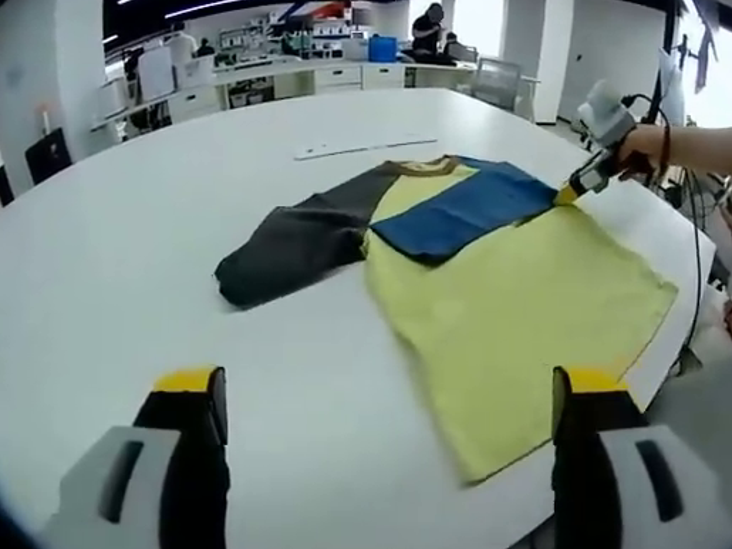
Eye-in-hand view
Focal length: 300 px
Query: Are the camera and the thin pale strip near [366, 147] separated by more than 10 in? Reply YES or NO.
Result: YES
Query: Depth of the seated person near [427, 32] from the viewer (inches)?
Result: The camera is 114.0 in from the seated person near [427, 32].
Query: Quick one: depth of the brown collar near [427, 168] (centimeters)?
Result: Somewhere near 45.2 cm.
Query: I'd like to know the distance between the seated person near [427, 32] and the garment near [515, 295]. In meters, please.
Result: About 4.144 m.
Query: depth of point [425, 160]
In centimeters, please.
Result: Estimated at 49.1 cm.
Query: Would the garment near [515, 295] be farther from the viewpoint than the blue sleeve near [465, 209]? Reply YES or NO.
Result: NO
